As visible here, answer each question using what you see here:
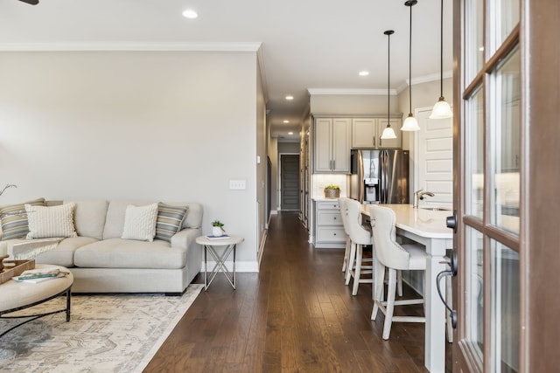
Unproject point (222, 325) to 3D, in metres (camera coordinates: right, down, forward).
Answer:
(-0.46, 1.11, 2.59)

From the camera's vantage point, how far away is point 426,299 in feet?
6.76

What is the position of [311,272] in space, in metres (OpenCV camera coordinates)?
(0.40, 1.09, 4.12)

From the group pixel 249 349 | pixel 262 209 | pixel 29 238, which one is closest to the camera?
pixel 249 349

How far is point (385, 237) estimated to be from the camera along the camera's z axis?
2.38m

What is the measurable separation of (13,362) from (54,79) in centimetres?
342

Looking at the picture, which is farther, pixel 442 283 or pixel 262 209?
pixel 262 209

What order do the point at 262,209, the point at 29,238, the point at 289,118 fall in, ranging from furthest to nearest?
the point at 289,118, the point at 262,209, the point at 29,238

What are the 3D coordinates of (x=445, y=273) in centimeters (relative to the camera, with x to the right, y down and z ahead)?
(51, 27, 100)

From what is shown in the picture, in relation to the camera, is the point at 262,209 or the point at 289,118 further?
the point at 289,118

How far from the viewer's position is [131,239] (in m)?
3.52

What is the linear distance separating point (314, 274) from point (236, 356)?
6.59 feet

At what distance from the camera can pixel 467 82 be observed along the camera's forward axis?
0.92 meters

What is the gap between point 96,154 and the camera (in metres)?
4.10

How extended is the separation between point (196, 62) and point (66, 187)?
7.48ft

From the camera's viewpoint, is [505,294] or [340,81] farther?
[340,81]

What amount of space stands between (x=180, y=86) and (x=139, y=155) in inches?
39.6

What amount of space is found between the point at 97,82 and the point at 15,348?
310 centimetres

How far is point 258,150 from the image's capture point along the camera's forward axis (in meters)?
4.43

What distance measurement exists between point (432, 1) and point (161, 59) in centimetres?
312

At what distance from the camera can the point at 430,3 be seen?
3166mm

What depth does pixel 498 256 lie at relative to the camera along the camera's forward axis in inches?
27.8

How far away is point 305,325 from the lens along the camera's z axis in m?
2.59
